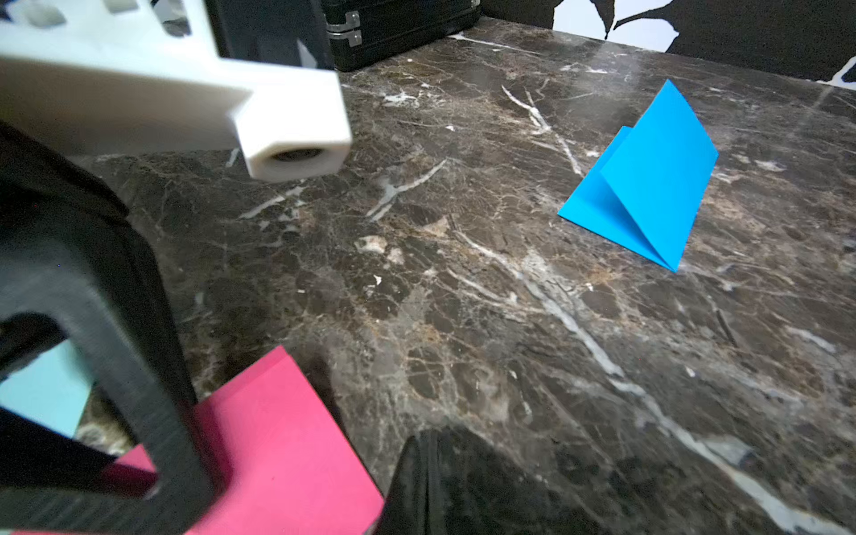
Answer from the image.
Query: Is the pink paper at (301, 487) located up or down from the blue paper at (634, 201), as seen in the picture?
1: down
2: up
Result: 1
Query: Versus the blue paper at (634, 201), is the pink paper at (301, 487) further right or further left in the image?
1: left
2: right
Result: 1
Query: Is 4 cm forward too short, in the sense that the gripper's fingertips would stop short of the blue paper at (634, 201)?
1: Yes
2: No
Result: 1
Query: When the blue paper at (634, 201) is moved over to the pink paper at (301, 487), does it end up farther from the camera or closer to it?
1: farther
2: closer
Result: 2
